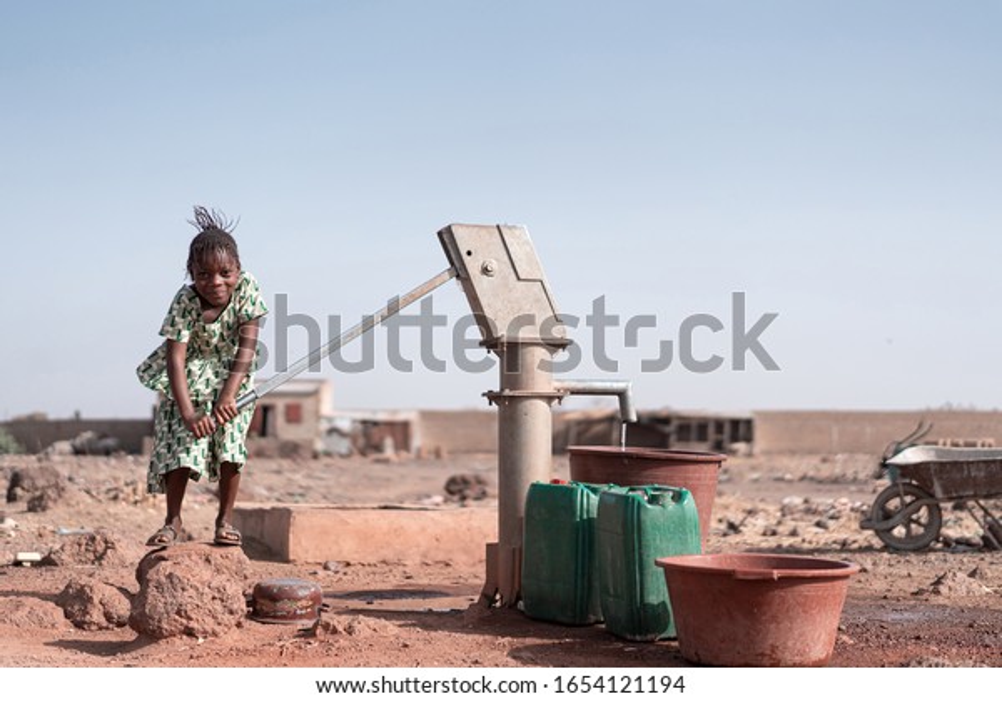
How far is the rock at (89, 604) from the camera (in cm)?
568.0
